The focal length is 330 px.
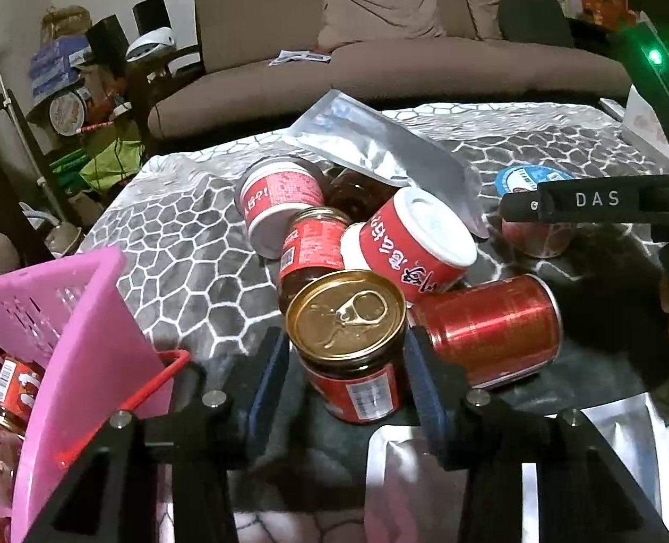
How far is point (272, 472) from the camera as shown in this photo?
5.53 inches

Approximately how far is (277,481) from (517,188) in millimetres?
234

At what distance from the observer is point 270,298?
0.224m

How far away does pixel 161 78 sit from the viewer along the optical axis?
0.928 m

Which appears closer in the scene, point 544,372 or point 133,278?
point 544,372

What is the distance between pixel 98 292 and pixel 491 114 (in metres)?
0.493

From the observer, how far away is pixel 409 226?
0.155 m

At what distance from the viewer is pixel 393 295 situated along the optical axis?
5.16 inches

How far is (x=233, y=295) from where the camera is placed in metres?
0.231

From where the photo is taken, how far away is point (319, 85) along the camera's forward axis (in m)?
0.837

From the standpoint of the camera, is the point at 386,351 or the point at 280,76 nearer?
the point at 386,351

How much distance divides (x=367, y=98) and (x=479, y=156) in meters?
0.650

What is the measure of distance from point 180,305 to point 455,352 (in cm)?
20.0

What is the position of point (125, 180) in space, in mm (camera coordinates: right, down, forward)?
(-815, -340, 1054)

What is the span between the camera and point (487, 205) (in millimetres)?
257

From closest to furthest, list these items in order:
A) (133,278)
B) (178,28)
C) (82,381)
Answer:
(82,381) < (133,278) < (178,28)

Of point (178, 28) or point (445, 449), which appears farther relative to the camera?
point (178, 28)

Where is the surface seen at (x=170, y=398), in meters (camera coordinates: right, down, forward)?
(-0.101, 0.079, 0.175)

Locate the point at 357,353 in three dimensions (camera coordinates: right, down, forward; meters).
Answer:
(0.008, 0.030, 0.116)

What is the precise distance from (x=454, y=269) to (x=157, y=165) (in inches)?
18.08

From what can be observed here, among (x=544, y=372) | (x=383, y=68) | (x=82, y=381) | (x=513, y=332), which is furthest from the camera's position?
(x=383, y=68)

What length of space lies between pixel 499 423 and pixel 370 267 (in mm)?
112

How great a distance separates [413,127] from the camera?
0.393 meters
